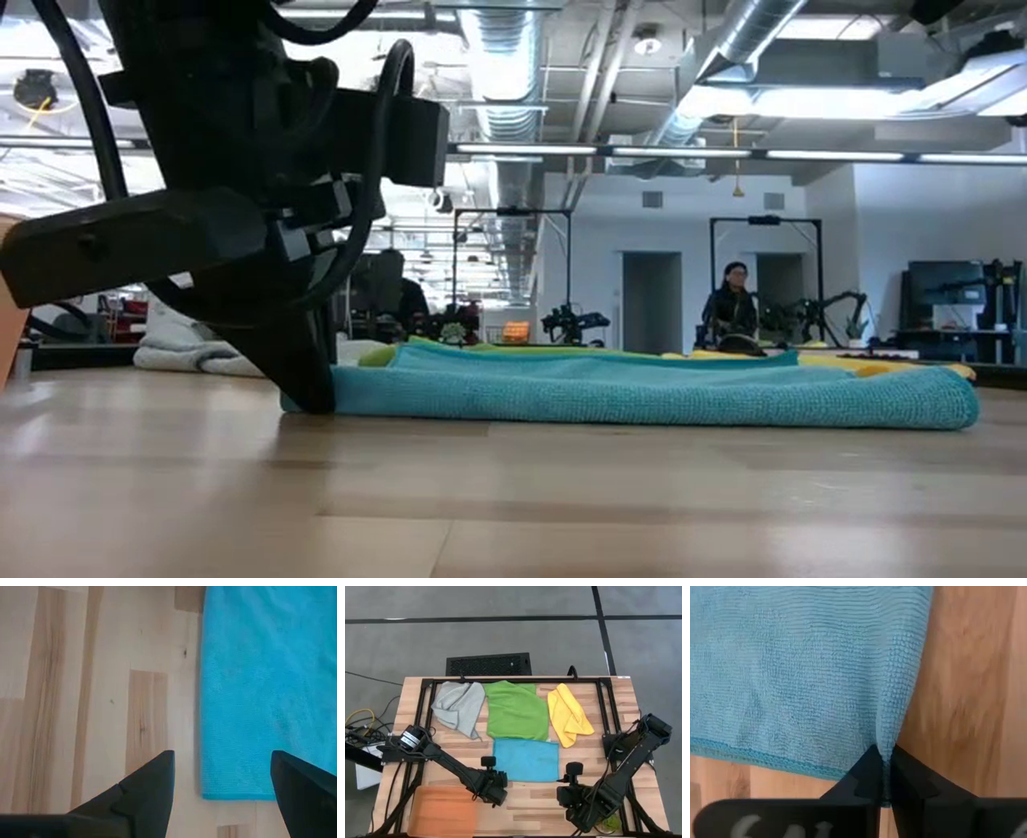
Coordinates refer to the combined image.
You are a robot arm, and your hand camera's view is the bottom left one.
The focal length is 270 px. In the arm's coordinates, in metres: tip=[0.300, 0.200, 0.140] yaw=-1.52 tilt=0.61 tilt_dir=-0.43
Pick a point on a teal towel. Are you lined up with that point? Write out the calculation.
Teal towel: at (272, 679)
Where the gripper would land if lowered straight down: (159, 760)
Error right in the image ≈ 0.127 m
Error up in the image ≈ 0.093 m
Image right, in the arm's axes = (cos(yaw), sin(yaw)) = (cos(-1.52), sin(-1.52)) = (0.051, -0.999)
Image up, in the arm's axes = (-sin(yaw), cos(yaw)) = (0.999, 0.051)
Move = error right × image right + error up × image up = 0.127 × (0.051, -0.999) + 0.093 × (0.999, 0.051) = (0.099, -0.122) m
Goal = tip + move = (0.300, 0.200) + (0.099, -0.122) = (0.399, 0.078) m
Distance to move = √(0.099² + (-0.122)²) = 0.157 m
Lined up (within 0.02 m)? 0.157 ≥ 0.02, so no
